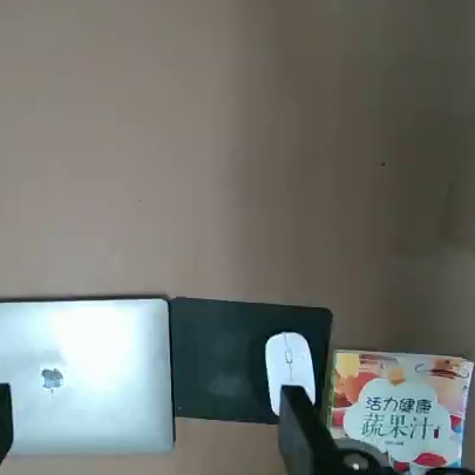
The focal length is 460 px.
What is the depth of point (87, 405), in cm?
59.5
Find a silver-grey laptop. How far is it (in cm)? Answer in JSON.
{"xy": [86, 365], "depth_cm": 58.7}
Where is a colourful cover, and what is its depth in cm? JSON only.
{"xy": [397, 401], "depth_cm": 58.1}
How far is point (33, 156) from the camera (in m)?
0.564
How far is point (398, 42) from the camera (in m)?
0.534
